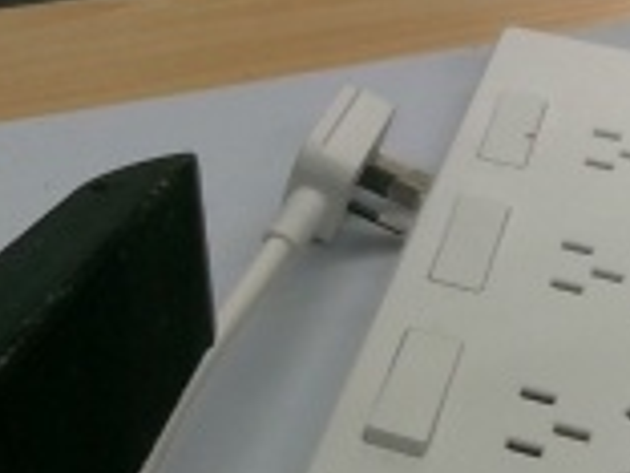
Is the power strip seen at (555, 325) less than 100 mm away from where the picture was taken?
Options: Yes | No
No
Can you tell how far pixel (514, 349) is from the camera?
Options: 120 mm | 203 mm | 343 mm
203 mm
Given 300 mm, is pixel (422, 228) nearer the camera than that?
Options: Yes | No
Yes
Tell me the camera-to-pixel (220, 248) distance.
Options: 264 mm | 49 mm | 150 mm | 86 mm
264 mm
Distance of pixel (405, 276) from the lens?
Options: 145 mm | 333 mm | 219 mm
219 mm
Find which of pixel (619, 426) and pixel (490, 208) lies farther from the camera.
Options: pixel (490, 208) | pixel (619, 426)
pixel (490, 208)
